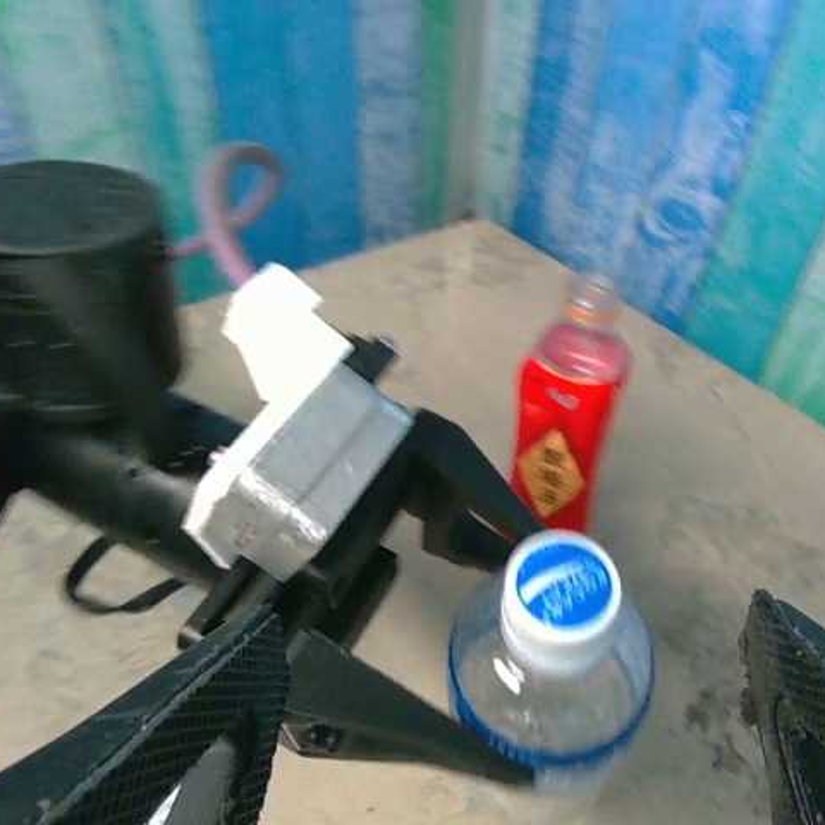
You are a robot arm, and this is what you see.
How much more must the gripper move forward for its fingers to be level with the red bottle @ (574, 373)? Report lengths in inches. 10.4 in ahead.
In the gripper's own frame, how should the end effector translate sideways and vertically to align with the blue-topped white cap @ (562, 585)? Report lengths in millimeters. You'd move 12 mm to the right and 44 mm down.
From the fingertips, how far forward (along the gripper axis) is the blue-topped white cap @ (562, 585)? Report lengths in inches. Roughly 2.4 in.
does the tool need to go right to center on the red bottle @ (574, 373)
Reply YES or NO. YES
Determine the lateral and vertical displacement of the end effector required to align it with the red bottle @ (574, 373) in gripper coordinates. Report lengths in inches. The alignment correction needed for the red bottle @ (574, 373) in the tool frame is 1.3 in to the right and 3.1 in down.
